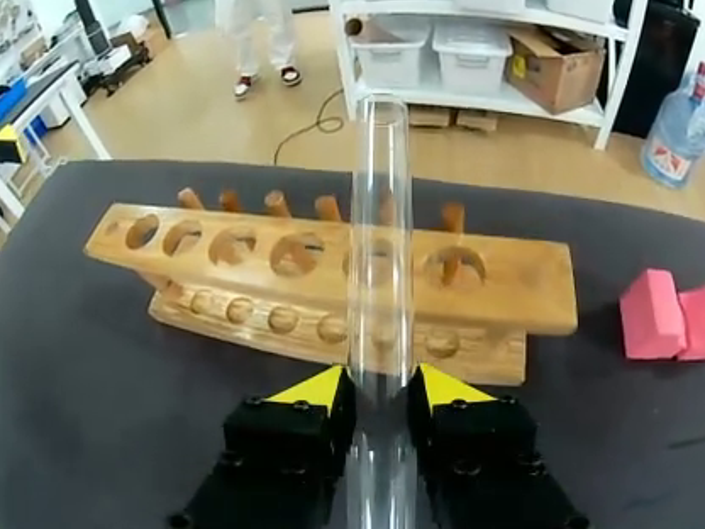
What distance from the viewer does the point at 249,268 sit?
0.14 m

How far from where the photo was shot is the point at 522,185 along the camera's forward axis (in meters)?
1.21

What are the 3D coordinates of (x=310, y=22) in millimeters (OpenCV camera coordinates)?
(-399, -1981, 2469)

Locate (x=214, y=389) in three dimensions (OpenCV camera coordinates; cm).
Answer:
(-8.5, 7.7, 19.9)

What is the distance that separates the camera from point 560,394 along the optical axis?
16.4cm

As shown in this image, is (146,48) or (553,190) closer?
(553,190)

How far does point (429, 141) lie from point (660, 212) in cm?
129.4

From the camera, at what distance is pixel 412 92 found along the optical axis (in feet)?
4.42

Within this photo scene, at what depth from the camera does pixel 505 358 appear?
168 millimetres

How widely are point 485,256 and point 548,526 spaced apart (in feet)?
0.31

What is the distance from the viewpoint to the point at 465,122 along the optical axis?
54.72 inches

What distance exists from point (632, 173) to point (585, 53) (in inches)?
22.29

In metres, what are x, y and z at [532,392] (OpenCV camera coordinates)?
(0.096, 0.072, 0.169)

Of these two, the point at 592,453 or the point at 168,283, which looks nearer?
the point at 592,453

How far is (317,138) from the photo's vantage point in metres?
1.55

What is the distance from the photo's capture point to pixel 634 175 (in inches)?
45.02

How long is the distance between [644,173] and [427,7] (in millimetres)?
1156

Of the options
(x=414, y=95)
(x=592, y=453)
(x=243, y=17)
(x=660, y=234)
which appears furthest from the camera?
(x=243, y=17)

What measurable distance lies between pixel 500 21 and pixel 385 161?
154.6cm

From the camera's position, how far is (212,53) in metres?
2.44

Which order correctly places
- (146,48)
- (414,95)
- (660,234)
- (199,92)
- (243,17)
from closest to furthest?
(660,234) < (414,95) < (243,17) < (199,92) < (146,48)

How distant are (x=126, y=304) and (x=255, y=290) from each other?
0.18 metres

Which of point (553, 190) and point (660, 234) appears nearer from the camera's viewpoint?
point (660, 234)
